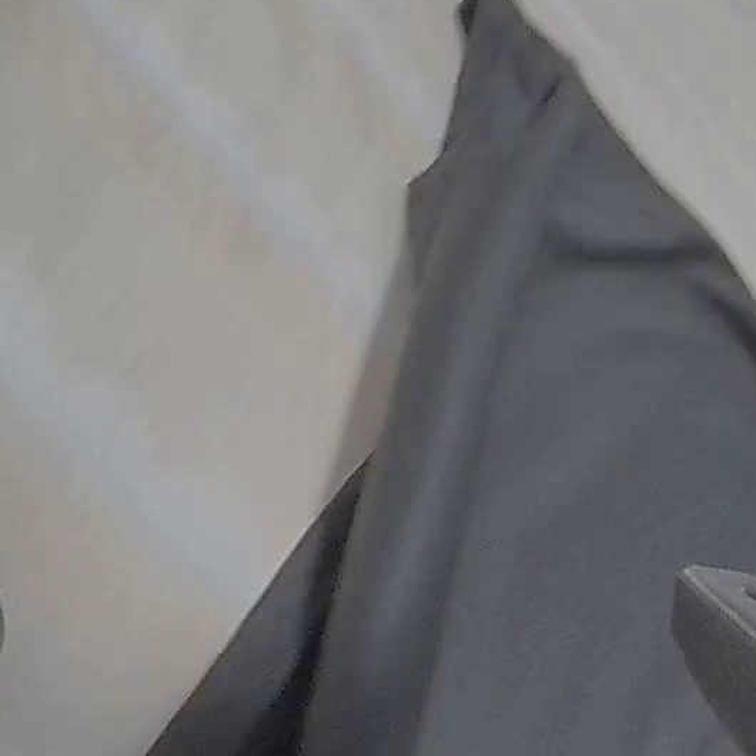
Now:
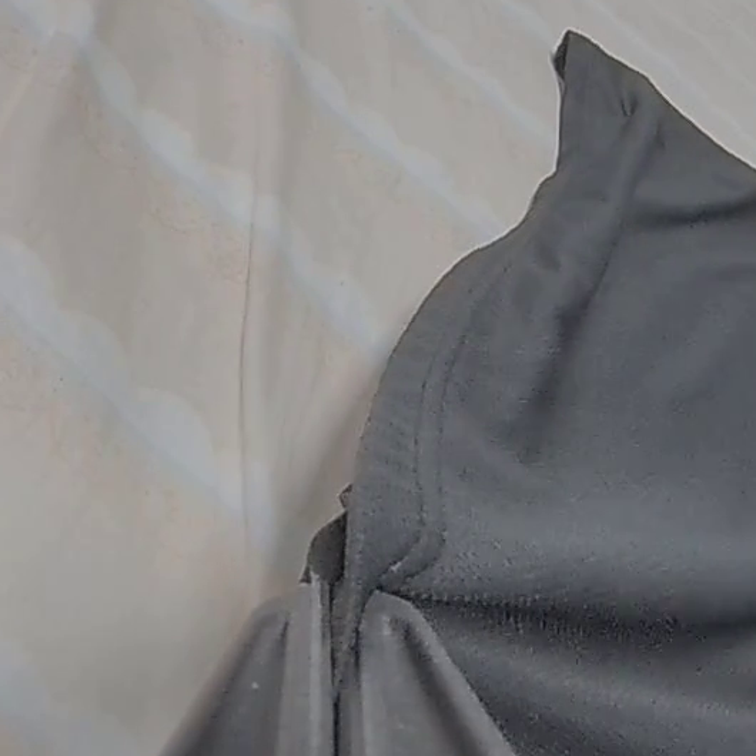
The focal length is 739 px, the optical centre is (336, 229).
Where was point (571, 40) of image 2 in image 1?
out of view
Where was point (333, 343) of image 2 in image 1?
out of view
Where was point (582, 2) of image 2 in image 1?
out of view
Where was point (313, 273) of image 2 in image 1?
out of view
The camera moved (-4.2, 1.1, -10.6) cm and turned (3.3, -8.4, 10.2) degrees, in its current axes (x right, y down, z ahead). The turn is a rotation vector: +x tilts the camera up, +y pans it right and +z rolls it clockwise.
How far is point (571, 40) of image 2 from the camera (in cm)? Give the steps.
Same point in image 1: out of view, so can't triangulate
Depth by eye ≈ 37.5 cm
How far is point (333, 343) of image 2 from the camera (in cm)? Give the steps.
Same point in image 1: out of view, so can't triangulate
Depth by eye ≈ 22.6 cm
